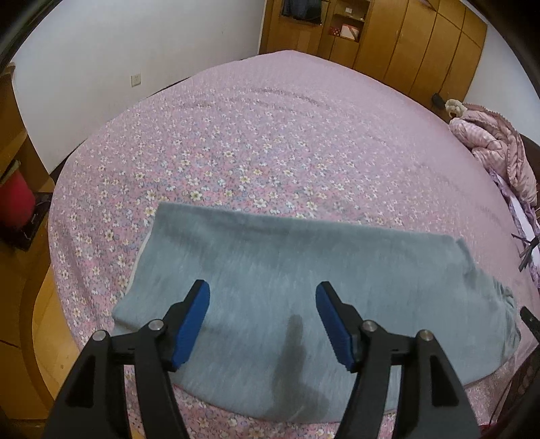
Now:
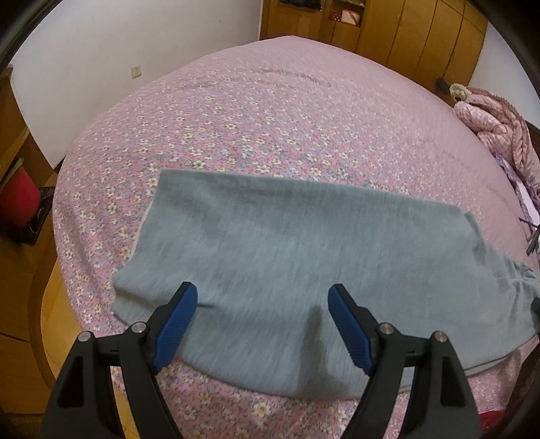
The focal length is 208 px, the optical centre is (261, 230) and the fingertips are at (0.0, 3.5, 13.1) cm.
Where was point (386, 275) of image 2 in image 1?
[376, 310]
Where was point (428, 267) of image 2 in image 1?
[417, 298]
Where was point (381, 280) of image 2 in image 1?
[371, 315]
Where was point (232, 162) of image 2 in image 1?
[229, 195]
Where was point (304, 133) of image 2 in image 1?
[301, 163]
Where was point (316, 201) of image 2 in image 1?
[312, 239]
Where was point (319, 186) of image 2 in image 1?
[315, 225]
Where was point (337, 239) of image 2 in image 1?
[331, 276]
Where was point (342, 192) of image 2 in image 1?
[337, 230]
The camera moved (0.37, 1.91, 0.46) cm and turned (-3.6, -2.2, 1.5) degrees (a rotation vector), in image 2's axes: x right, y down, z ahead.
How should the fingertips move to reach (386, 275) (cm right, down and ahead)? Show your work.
In image 1: (376, 310)
Lens distortion: too large to triangulate
Depth by eye: about 14.3 cm
Right of the camera: about 10.1 cm
Down from the camera: about 3.6 cm
From the fingertips = (right, down, depth) - fingertips = (10.1, 3.6, 14.3) - (0.0, 3.5, 13.1) = (10.1, 0.1, 1.2) cm
Between the fingers? no
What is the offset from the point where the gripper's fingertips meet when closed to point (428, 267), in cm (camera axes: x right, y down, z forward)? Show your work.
In image 1: (417, 298)
Lens distortion: too large to triangulate
Depth by eye: about 14.7 cm
Right of the camera: about 15.8 cm
Down from the camera: about 3.5 cm
From the fingertips = (right, down, depth) - fingertips = (15.8, 3.5, 14.7) - (0.0, 3.5, 13.1) = (15.8, 0.0, 1.6) cm
Between the fingers? no
